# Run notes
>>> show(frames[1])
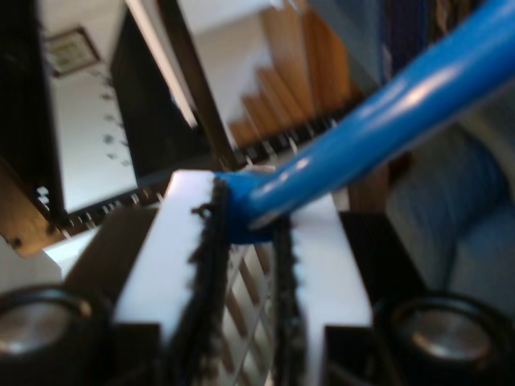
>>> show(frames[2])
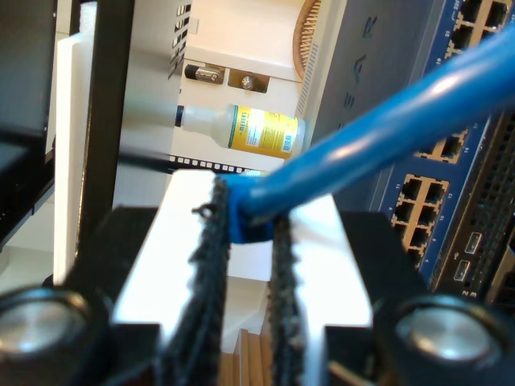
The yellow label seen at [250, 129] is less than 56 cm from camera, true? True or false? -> false
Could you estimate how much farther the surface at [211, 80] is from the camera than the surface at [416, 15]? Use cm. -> 232.3 cm
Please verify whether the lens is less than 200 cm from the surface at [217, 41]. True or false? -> false
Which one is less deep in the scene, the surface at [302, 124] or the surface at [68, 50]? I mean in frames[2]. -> the surface at [68, 50]
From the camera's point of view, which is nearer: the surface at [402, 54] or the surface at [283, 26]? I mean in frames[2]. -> the surface at [402, 54]
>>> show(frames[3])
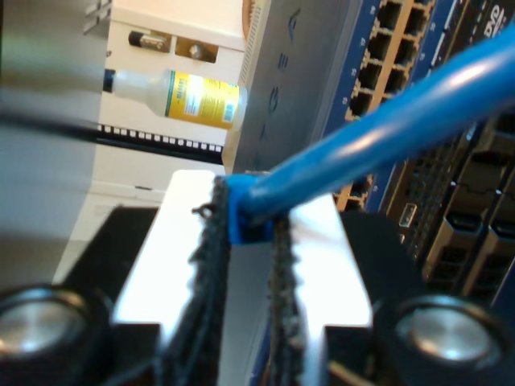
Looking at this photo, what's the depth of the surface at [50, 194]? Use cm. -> 40.1 cm
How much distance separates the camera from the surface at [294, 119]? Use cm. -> 30.0 cm
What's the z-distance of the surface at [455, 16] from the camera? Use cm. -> 23.2 cm
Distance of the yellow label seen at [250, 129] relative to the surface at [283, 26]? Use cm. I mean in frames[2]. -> 196.9 cm
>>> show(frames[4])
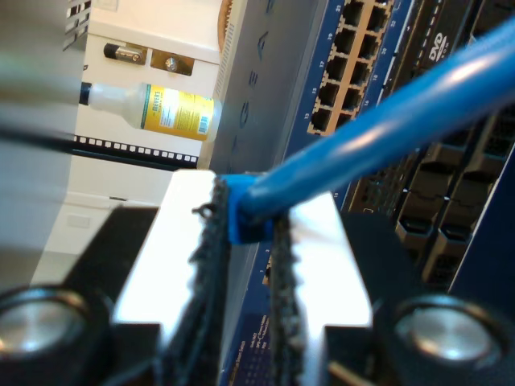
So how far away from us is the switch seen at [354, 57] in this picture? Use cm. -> 26.0 cm
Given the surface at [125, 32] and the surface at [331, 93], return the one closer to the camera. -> the surface at [331, 93]
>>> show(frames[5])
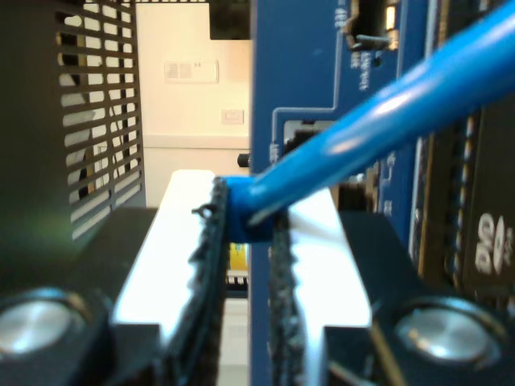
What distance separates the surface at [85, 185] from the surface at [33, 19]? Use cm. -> 13.2 cm
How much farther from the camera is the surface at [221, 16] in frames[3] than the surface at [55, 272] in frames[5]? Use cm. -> 214.3 cm
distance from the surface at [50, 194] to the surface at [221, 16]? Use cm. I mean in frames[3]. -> 226.8 cm
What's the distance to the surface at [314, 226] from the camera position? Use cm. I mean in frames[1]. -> 8.9 cm
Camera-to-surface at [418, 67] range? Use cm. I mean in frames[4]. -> 26.2 cm
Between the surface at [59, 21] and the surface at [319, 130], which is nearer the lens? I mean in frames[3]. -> the surface at [319, 130]
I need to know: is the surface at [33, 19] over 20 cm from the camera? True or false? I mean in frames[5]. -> true
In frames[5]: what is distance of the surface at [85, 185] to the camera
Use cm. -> 39.1 cm
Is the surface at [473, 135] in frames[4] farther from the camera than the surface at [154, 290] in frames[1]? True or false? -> true
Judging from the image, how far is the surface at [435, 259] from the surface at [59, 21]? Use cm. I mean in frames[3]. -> 27.0 cm
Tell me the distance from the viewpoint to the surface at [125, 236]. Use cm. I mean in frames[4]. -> 8.3 cm
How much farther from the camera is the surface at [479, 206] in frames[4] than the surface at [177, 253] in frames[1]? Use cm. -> 21.9 cm
